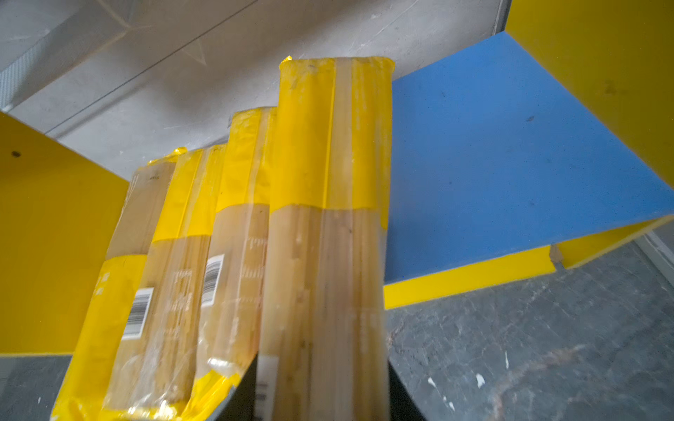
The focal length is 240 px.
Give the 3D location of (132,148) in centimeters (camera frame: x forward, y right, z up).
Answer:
(45.1, -36.4, 11.2)

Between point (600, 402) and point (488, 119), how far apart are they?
257 millimetres

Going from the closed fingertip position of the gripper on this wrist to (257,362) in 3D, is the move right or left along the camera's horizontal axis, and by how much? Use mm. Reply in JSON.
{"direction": "left", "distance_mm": 18}

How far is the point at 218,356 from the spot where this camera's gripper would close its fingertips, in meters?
0.101

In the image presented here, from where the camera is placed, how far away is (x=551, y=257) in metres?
0.256

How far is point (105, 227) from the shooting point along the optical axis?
286 millimetres

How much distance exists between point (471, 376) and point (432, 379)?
3.9cm

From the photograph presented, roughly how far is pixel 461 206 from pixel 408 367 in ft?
0.633

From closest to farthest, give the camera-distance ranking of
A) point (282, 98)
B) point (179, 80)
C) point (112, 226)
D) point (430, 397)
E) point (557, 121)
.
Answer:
1. point (282, 98)
2. point (557, 121)
3. point (430, 397)
4. point (112, 226)
5. point (179, 80)

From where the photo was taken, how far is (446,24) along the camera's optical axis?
0.358 meters

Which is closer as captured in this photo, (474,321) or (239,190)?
(239,190)

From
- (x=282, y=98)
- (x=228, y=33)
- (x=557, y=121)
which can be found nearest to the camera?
(x=282, y=98)

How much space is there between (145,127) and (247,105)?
0.186 m

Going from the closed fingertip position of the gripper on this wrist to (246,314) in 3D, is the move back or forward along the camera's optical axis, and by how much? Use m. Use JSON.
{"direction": "forward", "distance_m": 0.077}

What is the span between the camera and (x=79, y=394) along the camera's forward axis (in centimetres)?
18.8

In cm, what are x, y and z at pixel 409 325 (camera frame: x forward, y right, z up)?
(28.7, 10.5, -13.1)

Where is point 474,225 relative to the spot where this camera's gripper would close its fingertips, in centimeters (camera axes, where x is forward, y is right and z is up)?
(8.0, 11.4, 4.0)

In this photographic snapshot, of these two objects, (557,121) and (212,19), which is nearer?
(557,121)

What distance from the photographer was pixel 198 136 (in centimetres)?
45.3

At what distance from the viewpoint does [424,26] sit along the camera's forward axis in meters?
0.356

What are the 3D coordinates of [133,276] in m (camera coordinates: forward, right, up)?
(0.241, -0.193, -0.063)

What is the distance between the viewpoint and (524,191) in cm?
17.2

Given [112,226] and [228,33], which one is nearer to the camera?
[112,226]

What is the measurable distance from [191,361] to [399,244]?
0.188 meters

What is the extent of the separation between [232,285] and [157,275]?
9.5 centimetres

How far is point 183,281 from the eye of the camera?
214 mm

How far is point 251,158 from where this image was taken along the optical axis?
250 mm
